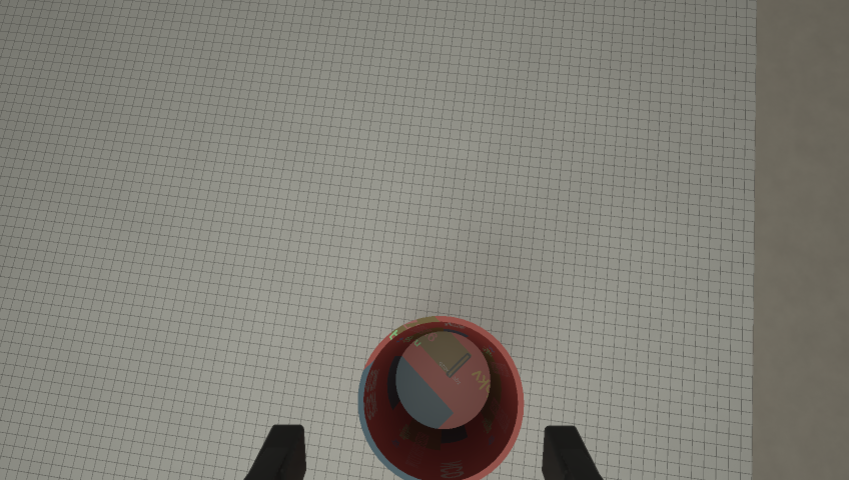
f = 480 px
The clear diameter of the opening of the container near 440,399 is 91 mm.
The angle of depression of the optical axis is 79 deg.
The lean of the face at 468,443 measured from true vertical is 3 deg.
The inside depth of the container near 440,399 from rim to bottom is 119 mm.
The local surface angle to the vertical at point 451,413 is 90 deg.
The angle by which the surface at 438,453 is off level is 87 deg.
